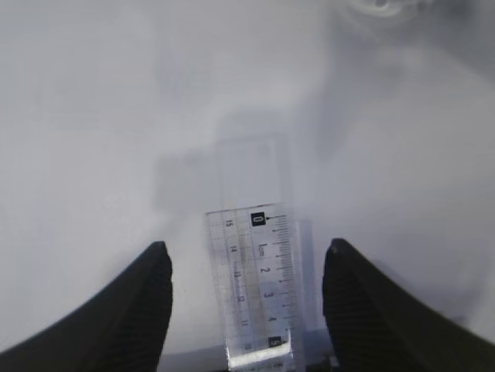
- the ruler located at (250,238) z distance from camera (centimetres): 14
